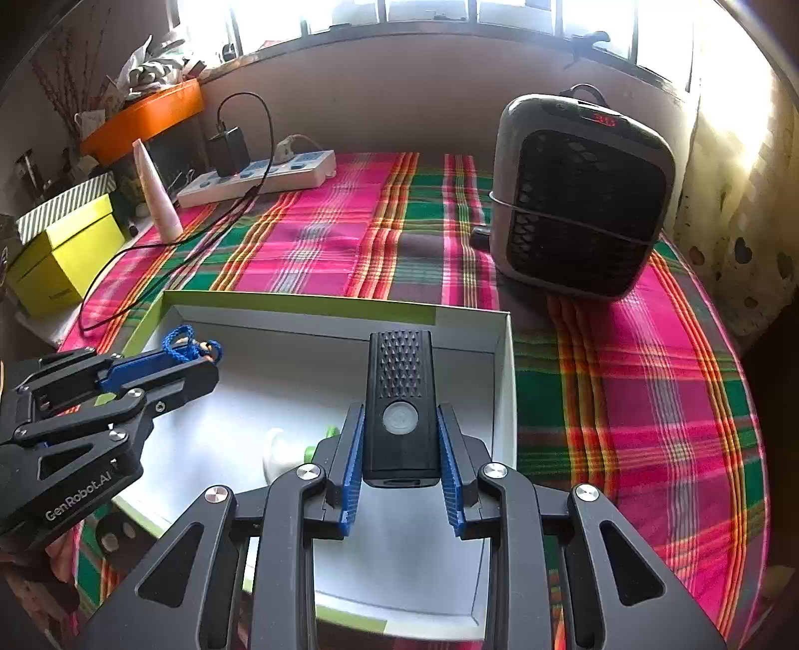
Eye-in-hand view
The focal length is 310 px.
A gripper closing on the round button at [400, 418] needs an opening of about 0.013 metres.
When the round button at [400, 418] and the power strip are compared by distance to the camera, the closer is the round button.
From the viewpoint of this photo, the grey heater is 0.132 metres away.
